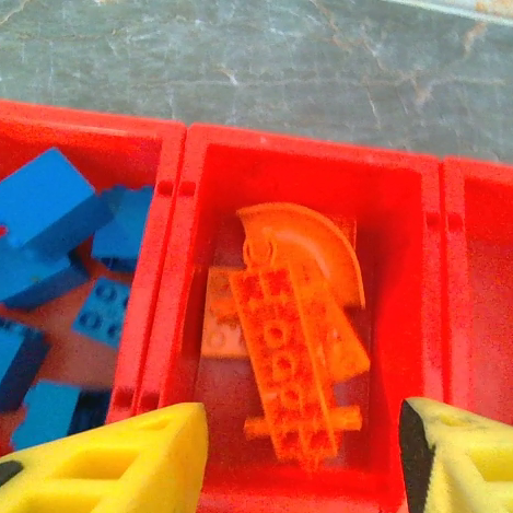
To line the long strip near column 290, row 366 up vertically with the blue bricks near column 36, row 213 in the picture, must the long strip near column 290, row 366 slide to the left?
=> yes
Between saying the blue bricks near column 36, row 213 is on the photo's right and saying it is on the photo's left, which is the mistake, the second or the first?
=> the first
